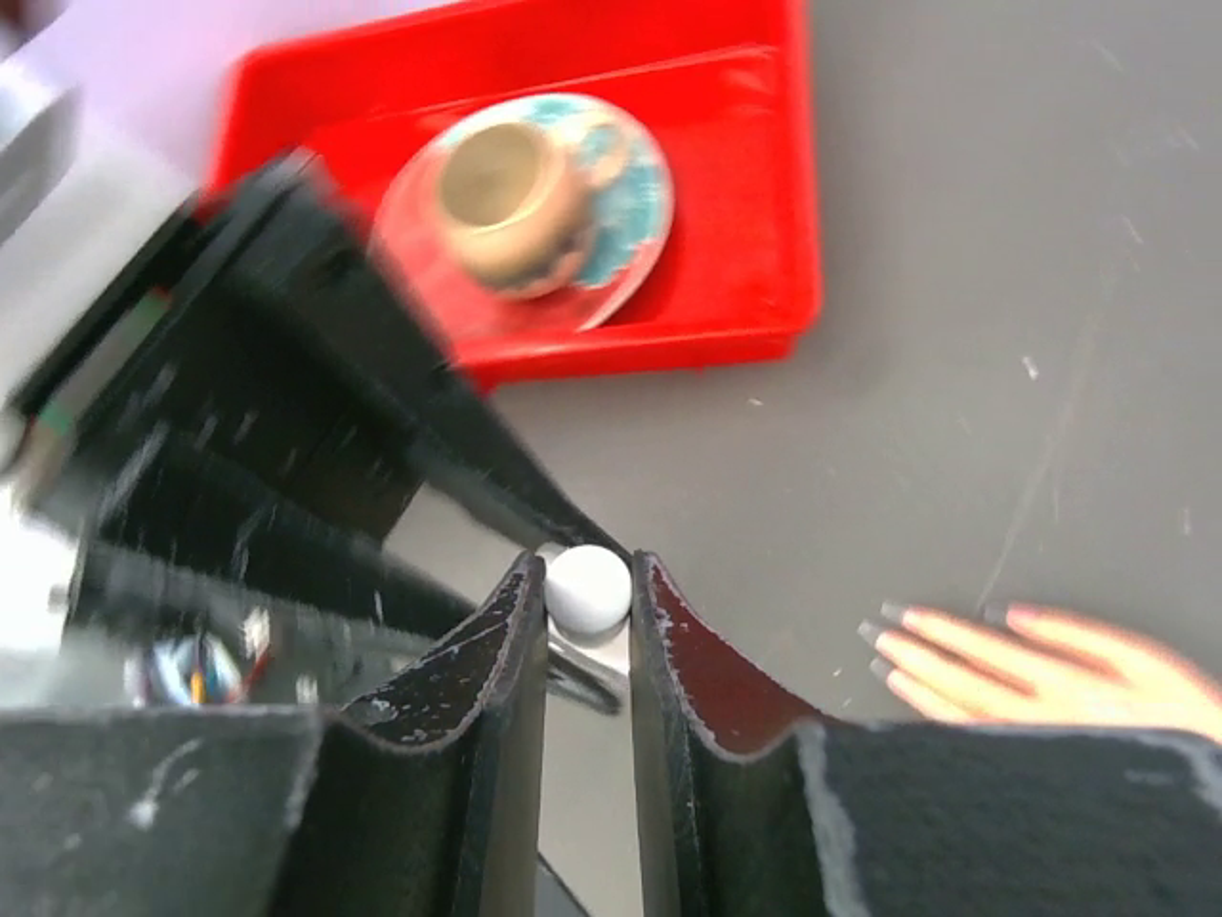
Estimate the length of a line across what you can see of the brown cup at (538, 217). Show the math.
Actual size ≈ 10.3 cm
Opposite edges: (528, 123), (546, 292)
Size in pixels = √((546 − 528)² + (292 − 123)²) = 170 px
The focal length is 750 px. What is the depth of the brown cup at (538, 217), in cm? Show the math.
Depth = focal length × actual size ÷ size in pixels = 750 × 10.3 ÷ 170 = 45.4 cm
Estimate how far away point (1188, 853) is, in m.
0.031
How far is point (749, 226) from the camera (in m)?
0.513
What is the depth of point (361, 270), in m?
0.137
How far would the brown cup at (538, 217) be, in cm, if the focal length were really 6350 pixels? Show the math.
Depth = focal length × actual size ÷ size in pixels = 6350 × 10.3 ÷ 170 = 384.7 cm
